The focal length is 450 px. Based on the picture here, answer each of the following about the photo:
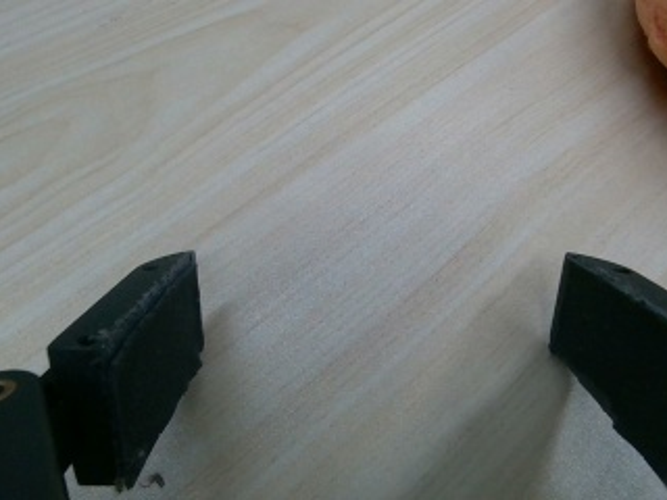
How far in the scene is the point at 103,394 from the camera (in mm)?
61

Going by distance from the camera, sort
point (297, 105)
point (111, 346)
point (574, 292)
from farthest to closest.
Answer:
point (297, 105), point (574, 292), point (111, 346)

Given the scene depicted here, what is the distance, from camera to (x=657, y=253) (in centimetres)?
11.6

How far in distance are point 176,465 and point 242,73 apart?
0.116m

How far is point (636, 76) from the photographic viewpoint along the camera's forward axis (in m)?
0.146

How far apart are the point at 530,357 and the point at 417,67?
98mm

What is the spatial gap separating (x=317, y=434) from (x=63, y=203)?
0.308ft

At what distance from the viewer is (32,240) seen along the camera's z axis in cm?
12.1

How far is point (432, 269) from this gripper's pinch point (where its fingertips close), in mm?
15

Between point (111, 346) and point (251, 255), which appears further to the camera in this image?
point (251, 255)

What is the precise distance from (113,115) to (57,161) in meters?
0.022

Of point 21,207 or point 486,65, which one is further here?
point 486,65

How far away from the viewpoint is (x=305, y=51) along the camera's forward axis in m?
0.153

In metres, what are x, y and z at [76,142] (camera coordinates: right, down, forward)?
(-0.077, -0.032, 0.136)

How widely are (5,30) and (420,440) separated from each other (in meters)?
0.192

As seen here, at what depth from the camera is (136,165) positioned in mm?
132

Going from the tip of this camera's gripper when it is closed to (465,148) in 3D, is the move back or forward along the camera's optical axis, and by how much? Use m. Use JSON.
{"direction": "forward", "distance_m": 0.019}

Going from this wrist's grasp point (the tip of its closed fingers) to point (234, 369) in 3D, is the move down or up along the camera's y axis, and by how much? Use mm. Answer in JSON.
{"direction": "down", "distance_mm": 20}

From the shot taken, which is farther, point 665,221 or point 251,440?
point 665,221

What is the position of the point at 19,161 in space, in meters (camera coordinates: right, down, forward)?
(-0.092, -0.026, 0.133)

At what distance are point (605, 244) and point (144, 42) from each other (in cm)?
15.8

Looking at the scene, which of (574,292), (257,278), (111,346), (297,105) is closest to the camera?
(111,346)

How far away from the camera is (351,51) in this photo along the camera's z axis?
15.3 cm

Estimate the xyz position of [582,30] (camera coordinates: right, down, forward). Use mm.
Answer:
(87, -77, 157)

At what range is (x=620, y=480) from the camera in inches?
3.64

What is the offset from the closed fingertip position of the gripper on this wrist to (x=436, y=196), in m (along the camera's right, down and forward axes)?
(0.018, -0.022, 0.011)

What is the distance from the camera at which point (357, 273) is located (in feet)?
0.376
